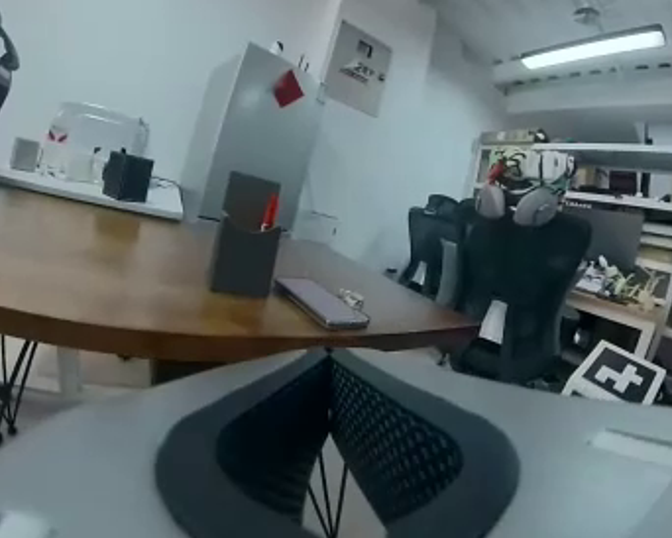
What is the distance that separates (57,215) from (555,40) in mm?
3728

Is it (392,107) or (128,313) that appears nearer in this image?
(128,313)

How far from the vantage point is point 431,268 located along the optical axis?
2030 millimetres

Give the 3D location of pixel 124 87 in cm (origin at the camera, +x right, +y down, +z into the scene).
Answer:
(-124.4, -100.3, 128.3)

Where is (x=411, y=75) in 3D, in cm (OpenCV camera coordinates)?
(63.6, -155.3, 204.4)

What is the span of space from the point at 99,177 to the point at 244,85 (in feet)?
2.45

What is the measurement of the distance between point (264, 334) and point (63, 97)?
6.369ft

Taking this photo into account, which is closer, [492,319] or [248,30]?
[492,319]

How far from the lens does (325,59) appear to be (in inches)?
65.80

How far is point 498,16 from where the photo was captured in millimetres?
1919

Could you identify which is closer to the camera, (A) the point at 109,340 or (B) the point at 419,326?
(A) the point at 109,340

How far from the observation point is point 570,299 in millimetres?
1318

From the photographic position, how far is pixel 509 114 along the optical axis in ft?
10.02

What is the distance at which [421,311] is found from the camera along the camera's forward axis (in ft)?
1.75

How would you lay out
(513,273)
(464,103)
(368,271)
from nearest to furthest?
1. (368,271)
2. (513,273)
3. (464,103)

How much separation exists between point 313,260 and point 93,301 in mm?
509

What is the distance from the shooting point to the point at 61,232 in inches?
14.67

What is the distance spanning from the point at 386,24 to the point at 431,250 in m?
1.78

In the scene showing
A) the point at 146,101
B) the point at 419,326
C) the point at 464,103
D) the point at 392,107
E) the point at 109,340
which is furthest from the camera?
the point at 464,103

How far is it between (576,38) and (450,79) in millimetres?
1344

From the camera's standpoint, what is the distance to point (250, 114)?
120.2 centimetres

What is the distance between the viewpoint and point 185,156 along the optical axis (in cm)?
160.0

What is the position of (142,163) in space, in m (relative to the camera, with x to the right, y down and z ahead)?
(-0.498, -0.251, 0.642)
